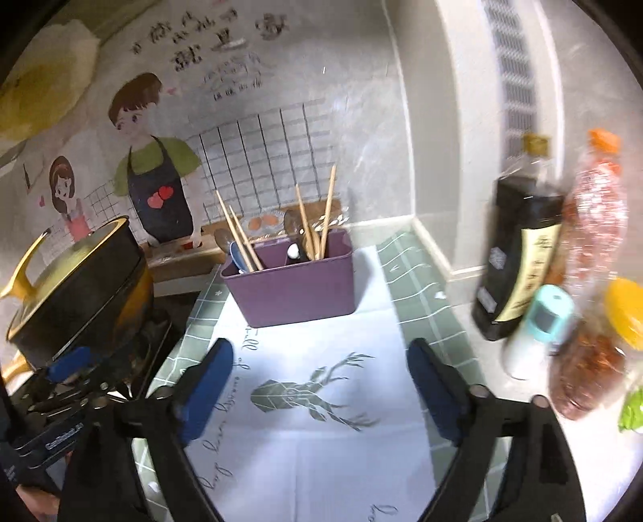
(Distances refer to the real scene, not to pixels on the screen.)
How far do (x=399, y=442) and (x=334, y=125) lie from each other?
480mm

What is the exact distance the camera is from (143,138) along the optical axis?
0.371 metres

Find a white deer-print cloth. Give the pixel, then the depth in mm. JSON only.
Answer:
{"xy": [321, 421], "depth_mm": 246}

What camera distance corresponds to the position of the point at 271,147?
41.0 cm

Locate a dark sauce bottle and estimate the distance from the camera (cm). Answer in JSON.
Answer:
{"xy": [518, 261], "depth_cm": 20.2}

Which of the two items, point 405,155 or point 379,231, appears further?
point 379,231

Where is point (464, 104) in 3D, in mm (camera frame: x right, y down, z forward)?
(161, -189, 193)

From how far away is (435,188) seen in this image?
347 mm

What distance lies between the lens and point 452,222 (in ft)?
1.007

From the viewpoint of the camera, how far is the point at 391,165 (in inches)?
16.81

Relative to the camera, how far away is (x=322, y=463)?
0.202 metres

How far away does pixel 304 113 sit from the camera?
37.2 cm

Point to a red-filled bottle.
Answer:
(594, 224)

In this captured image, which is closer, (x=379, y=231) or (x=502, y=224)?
(x=502, y=224)

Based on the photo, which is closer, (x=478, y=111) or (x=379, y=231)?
(x=478, y=111)

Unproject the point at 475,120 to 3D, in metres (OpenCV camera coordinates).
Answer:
(0.178, -0.176, 0.202)

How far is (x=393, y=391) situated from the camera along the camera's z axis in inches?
10.28

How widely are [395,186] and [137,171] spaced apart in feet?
1.863

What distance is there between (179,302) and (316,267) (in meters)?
0.344

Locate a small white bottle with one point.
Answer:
(534, 337)

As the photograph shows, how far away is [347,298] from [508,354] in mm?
245
